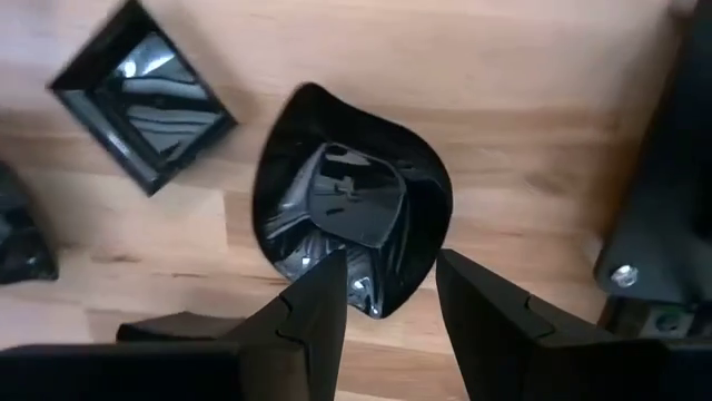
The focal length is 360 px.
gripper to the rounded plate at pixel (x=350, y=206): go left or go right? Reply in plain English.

The rounded plate at pixel (x=350, y=206) lies to the gripper's left.

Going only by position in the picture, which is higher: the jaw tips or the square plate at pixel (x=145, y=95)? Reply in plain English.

The square plate at pixel (x=145, y=95) is higher in the picture.

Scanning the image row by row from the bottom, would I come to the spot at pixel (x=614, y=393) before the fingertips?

Yes.

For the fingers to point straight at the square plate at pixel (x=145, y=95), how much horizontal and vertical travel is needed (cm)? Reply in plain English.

Aligning the claw with the square plate at pixel (x=145, y=95) in the tool frame takes 11.2 cm left and 4.3 cm up.

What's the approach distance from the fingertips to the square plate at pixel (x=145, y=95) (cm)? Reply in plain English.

The gripper's remaining advance to be level with the square plate at pixel (x=145, y=95) is 7.7 cm.

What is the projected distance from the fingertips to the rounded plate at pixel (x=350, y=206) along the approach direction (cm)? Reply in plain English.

The axial distance from the jaws to the rounded plate at pixel (x=350, y=206) is 5.2 cm.

